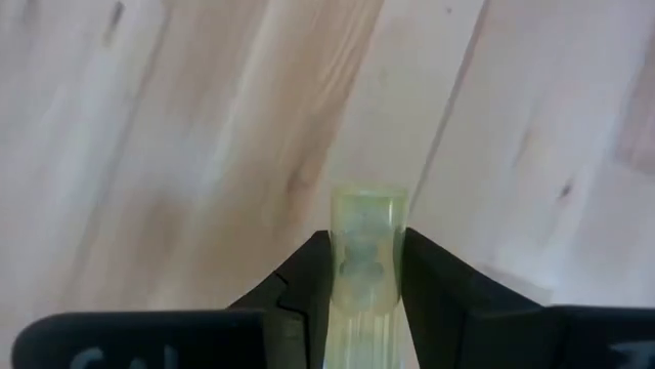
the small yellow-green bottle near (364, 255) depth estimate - 0.102 metres
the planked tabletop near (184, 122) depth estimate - 0.129 metres
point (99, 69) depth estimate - 0.122 metres
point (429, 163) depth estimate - 0.148 metres
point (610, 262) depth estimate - 0.169 metres
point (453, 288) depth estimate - 0.066 metres
